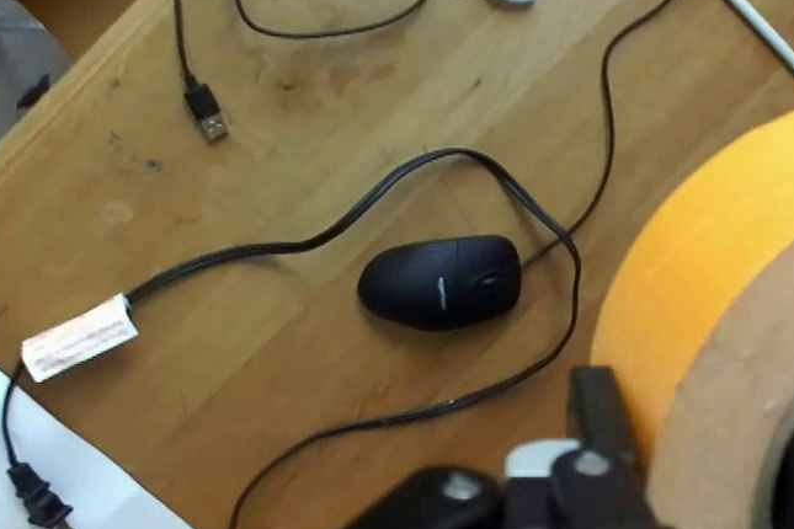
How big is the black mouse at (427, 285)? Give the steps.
True span ≈ 10.9 cm
Edges: (357, 293), (521, 276)
Span in pixels = sqrt((521 - 357)^2 + (293 - 276)^2) = 165 px
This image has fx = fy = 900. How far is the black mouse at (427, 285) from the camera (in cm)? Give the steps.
Depth = focal length * true span / span in pixels = 900 * 10.9 / 165 = 59.5 cm
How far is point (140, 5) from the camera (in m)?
0.51
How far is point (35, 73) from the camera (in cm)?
117.9
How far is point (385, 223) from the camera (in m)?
0.58
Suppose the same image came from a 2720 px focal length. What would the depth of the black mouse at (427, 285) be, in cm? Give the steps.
Depth = focal length * true span / span in pixels = 2720 * 10.9 / 165 = 179.7 cm
